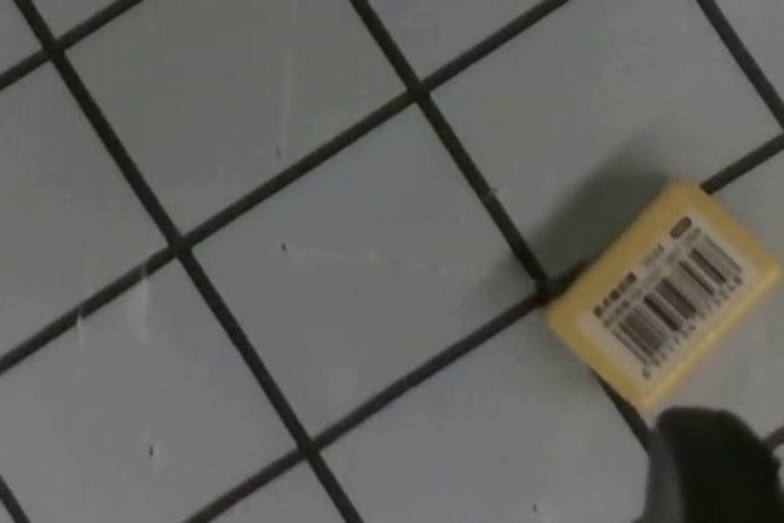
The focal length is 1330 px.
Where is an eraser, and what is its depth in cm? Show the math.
Position in the image: (685, 273)
Opposite edges: (592, 367), (735, 222)
Size in the image = sqrt((735 - 592)**2 + (367 - 222)**2) = 204 px
Physical size ~ 4.1 cm
Distance from the camera = focal length * physical size / size in the image = 1330 * 4.1 / 204 = 26.7 cm
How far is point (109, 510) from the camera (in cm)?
28.8
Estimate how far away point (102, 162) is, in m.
0.292
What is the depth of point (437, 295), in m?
0.284
